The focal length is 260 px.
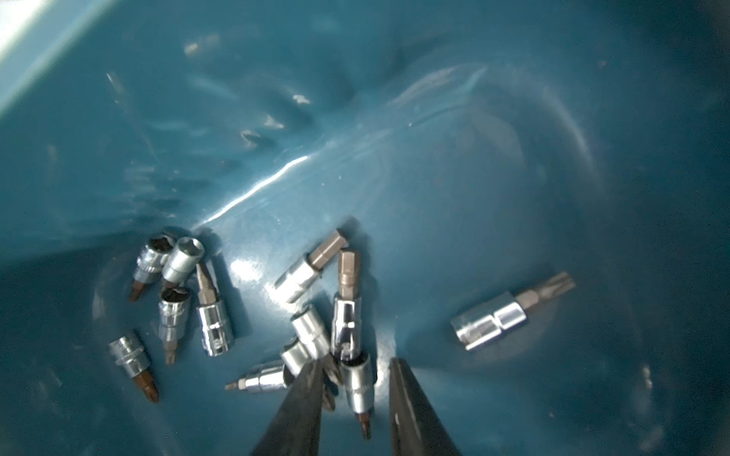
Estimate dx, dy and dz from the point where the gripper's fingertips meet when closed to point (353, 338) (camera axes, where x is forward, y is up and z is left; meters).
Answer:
(0.002, 0.011, 0.002)

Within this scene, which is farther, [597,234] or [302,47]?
[597,234]

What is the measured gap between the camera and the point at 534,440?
0.315ft

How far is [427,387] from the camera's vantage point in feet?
0.331

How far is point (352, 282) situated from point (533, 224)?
64 mm

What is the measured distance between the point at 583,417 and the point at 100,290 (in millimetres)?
211

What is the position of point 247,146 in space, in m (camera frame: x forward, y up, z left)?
(0.084, 0.025, 0.036)

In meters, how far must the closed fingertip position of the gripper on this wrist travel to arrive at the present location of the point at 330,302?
0.026

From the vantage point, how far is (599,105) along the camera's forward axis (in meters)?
0.074

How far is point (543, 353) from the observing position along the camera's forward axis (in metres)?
0.090

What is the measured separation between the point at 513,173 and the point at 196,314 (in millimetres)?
137

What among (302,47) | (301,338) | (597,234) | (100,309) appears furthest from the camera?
(100,309)

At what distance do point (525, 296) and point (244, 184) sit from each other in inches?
4.19

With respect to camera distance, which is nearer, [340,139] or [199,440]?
[340,139]

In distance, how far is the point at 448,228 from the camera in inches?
3.47

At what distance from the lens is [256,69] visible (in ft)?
0.201

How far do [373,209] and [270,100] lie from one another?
46mm

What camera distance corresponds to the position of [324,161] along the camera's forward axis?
9.5cm

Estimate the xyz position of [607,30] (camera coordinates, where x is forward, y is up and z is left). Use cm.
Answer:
(7.0, 5.0, -6.9)

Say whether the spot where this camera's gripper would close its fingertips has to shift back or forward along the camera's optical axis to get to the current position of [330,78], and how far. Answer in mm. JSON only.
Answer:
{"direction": "back", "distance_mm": 24}

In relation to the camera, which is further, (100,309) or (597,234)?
(100,309)

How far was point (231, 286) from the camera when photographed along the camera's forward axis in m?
0.110

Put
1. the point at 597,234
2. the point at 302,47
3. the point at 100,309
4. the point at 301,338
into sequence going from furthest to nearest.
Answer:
the point at 100,309
the point at 301,338
the point at 597,234
the point at 302,47

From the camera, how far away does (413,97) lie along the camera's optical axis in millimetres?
84

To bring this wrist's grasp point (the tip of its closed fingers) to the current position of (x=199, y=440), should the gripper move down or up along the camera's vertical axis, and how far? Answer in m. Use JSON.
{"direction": "down", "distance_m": 0.051}

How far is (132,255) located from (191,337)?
0.144ft

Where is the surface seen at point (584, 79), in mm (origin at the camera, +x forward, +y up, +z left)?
(74, 40, -66)
